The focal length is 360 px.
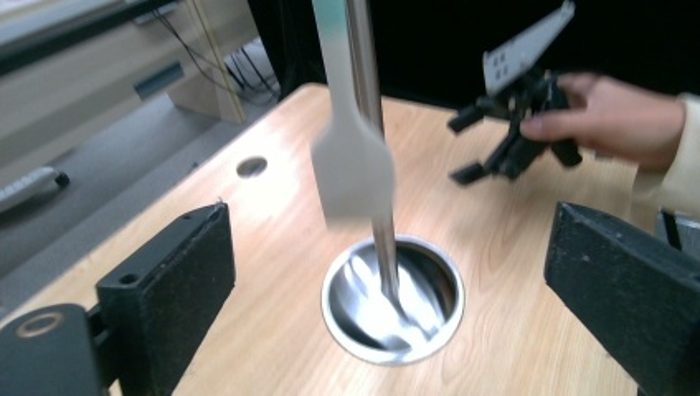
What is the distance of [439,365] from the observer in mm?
315

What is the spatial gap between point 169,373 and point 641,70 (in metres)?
1.574

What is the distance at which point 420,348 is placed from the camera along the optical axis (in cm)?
32.4

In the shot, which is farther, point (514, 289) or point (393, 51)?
point (393, 51)

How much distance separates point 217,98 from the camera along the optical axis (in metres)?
1.798

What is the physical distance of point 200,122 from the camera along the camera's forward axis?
6.182 feet

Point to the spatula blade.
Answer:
[354,165]

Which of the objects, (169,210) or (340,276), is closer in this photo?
(340,276)

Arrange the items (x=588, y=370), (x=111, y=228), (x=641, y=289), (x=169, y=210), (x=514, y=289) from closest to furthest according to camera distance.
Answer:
(x=641, y=289)
(x=588, y=370)
(x=514, y=289)
(x=169, y=210)
(x=111, y=228)

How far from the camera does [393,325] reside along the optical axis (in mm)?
342

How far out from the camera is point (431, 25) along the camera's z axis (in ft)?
4.607

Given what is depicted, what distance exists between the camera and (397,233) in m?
0.427

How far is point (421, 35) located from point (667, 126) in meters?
1.286

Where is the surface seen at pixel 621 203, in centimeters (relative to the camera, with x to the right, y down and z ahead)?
(30.8, 0.6, 40.4)

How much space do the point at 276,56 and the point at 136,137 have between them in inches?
33.51

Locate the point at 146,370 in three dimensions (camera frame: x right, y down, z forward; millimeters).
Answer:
(-36, 31, 63)

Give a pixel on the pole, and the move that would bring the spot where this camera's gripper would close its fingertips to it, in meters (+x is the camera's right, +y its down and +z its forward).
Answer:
[368,75], offset (0.001, -0.075, 0.084)

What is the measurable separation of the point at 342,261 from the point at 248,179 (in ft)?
0.734

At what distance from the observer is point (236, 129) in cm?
178.5
